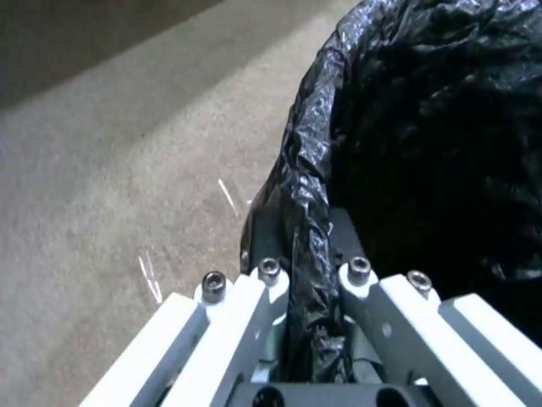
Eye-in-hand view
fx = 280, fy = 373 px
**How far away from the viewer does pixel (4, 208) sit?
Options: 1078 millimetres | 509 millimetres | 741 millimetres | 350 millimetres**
350 millimetres

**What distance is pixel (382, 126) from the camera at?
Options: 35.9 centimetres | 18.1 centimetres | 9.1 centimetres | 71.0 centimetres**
18.1 centimetres

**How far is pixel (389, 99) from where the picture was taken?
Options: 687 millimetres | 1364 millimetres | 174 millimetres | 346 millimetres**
174 millimetres

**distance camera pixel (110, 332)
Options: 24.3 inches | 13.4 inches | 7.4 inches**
13.4 inches

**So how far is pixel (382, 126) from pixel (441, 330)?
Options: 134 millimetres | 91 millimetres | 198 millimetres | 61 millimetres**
134 millimetres

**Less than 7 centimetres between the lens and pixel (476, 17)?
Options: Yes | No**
No

